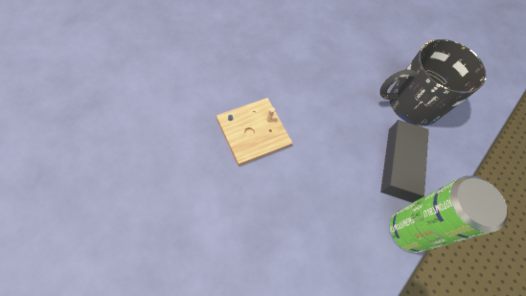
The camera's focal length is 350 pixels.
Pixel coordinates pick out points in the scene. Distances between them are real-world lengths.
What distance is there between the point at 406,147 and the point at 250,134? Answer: approximately 8 in
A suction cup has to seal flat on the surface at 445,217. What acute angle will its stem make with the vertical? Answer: approximately 90 degrees
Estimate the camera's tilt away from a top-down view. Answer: approximately 26 degrees
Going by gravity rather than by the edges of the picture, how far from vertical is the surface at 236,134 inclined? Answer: approximately 90 degrees
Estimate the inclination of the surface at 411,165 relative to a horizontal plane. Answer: approximately 0 degrees
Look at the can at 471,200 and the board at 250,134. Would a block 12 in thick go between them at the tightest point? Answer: no
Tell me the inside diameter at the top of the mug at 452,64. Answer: approximately 3 in
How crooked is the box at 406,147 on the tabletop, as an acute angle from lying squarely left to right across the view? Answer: approximately 73 degrees
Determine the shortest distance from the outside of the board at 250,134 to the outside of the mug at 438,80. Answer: approximately 6 in
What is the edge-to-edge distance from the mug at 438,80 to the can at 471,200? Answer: approximately 5 in
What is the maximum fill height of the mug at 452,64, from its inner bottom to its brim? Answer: approximately 4 in
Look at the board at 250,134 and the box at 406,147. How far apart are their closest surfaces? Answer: approximately 5 in
